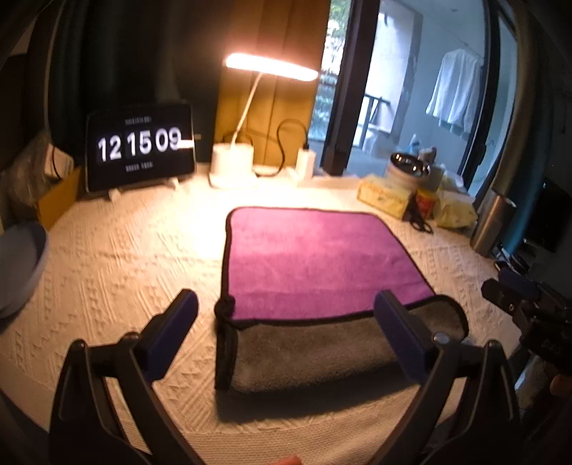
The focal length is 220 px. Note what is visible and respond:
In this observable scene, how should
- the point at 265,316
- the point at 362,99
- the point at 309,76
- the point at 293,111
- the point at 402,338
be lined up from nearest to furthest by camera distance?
the point at 402,338, the point at 265,316, the point at 309,76, the point at 293,111, the point at 362,99

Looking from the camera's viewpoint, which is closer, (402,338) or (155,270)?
(402,338)

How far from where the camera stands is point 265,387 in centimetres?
14.1

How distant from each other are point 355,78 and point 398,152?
260 mm

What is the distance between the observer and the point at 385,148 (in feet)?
6.964

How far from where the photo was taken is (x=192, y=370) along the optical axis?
15.2 centimetres

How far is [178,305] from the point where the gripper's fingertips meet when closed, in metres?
0.064

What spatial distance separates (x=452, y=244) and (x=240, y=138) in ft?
1.809

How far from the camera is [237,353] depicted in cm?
16.7

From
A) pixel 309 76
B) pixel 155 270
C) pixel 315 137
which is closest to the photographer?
pixel 155 270

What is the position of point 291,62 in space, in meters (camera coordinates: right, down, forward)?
(0.015, -0.367, 0.372)

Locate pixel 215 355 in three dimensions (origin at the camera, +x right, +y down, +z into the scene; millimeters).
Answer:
(-63, 114, 170)

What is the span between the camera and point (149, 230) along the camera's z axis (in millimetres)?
288

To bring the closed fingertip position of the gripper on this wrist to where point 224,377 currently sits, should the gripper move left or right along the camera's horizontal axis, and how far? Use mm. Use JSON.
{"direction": "left", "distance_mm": 46}

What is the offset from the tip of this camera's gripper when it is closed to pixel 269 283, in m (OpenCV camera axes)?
(-0.018, 0.027, 0.119)

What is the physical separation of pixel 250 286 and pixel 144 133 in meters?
0.386

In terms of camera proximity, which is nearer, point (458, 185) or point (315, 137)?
point (458, 185)

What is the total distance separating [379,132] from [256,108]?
207.5 cm

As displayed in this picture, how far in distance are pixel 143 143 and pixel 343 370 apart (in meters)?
0.500

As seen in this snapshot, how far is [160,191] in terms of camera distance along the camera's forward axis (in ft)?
1.265

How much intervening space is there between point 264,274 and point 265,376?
128 millimetres

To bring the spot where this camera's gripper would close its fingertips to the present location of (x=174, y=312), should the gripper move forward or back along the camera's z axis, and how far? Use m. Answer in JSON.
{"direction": "back", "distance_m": 0.048}

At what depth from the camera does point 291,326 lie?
0.656 feet

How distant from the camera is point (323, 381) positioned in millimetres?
150

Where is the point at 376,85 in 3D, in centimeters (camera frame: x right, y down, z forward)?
(108.9, -172.3, 200.2)

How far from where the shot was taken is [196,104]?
0.416 metres

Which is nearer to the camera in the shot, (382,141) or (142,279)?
(142,279)
